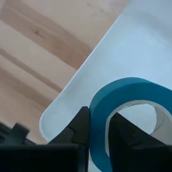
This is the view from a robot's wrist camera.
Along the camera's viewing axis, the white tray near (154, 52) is twenty-one centimetres out.
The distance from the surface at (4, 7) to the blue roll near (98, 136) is twenty-two centimetres.
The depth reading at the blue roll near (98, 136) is nine centimetres.
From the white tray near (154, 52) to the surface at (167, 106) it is fourteen centimetres.
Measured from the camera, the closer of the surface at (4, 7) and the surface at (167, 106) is the surface at (167, 106).
